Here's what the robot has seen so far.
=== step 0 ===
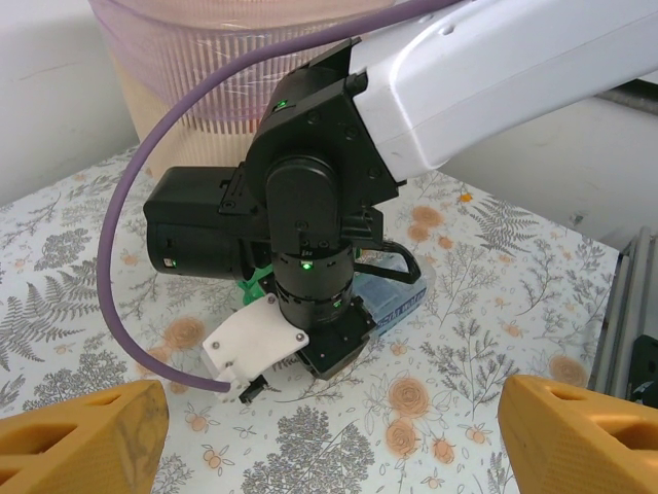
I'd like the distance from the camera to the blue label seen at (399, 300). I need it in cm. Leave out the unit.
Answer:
42.8
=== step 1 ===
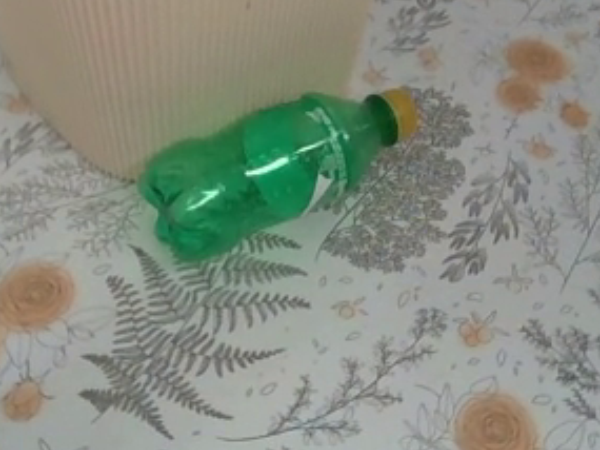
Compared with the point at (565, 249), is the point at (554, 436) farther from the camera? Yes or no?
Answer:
No
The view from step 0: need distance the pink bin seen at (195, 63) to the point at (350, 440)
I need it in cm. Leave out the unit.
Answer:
33.3
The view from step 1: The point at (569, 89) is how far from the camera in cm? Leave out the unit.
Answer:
55.6
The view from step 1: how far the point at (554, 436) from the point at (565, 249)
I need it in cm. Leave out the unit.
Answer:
11.4
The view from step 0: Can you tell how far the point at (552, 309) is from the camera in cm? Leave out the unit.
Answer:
49.0
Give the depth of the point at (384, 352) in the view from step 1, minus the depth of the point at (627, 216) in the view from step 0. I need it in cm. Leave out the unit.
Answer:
-25.5
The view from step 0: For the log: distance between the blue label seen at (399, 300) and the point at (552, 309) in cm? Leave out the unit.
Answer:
21.0
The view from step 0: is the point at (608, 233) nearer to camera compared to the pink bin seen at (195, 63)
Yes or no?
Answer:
No
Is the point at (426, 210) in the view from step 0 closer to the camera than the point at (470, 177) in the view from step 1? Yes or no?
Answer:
No
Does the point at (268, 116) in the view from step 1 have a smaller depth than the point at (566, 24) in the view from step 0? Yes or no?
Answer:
No
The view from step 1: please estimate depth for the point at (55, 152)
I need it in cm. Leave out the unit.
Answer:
48.8
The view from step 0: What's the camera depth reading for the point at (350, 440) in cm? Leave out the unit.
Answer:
36.2
